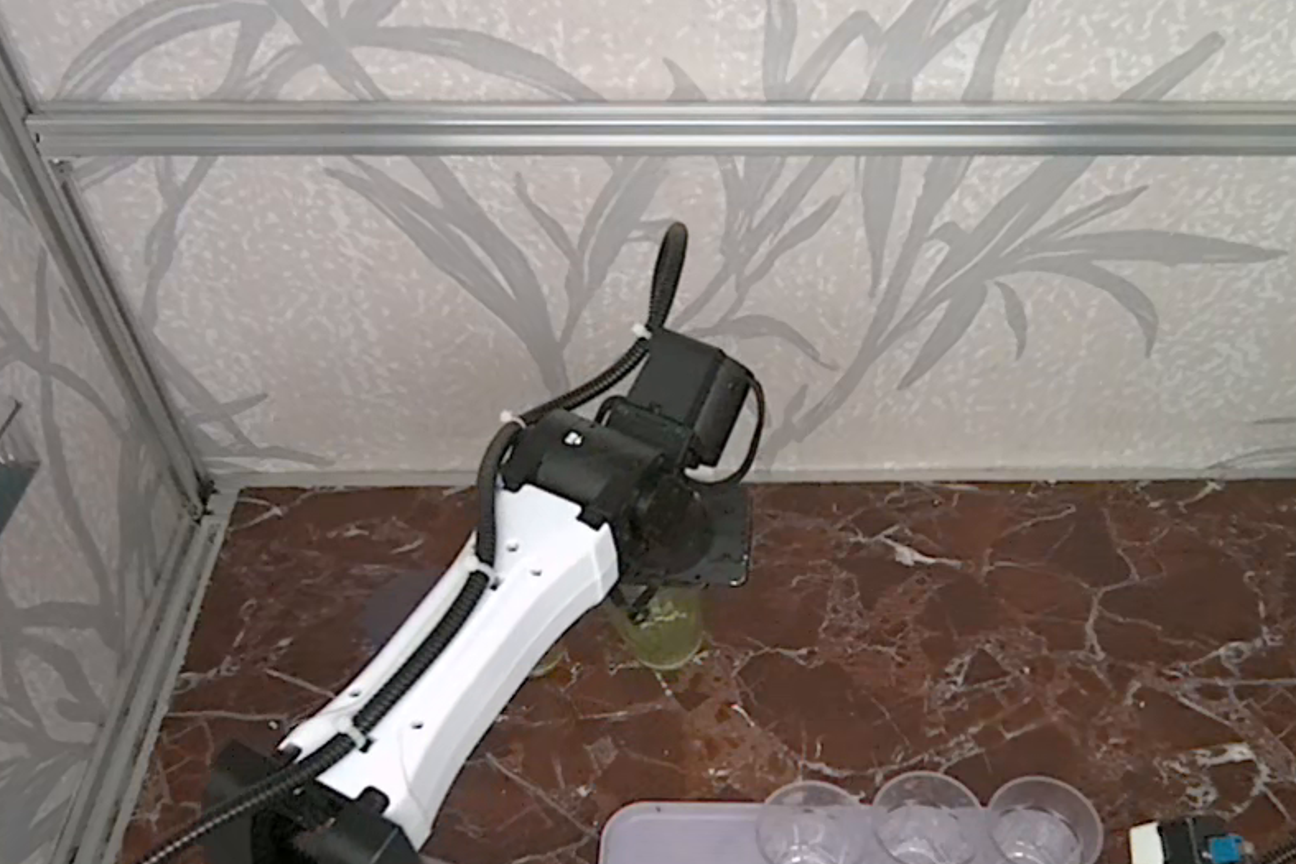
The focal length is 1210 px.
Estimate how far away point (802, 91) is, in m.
0.972
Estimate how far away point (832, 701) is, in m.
1.077
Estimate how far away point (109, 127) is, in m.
0.959
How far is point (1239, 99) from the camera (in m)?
0.975
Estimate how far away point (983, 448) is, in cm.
126.3
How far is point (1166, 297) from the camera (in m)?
1.126
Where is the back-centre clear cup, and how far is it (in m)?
(927, 823), 0.936 m
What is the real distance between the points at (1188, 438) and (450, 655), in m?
0.959
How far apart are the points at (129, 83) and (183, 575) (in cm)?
46.5
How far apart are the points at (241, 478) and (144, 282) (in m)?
0.243
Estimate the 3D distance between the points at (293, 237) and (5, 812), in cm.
53.6
